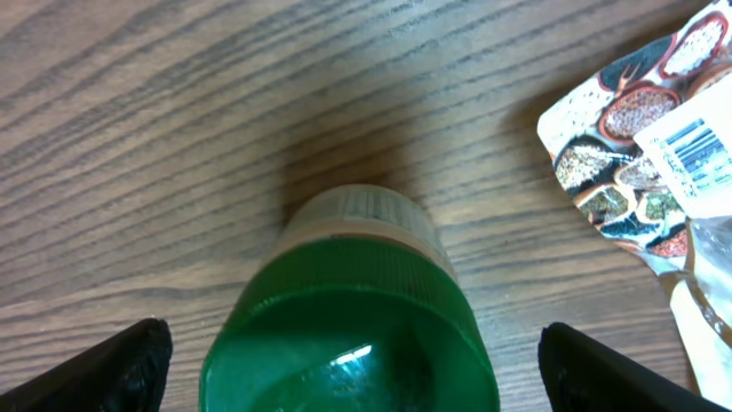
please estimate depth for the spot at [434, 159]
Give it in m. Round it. 0.15m.
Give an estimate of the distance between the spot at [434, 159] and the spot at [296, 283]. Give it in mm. 88mm.
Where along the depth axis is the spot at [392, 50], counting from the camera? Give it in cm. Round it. 14cm.
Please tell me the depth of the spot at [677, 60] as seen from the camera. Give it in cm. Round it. 11cm.
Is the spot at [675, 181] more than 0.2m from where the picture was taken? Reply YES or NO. NO.
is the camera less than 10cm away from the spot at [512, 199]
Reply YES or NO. NO.
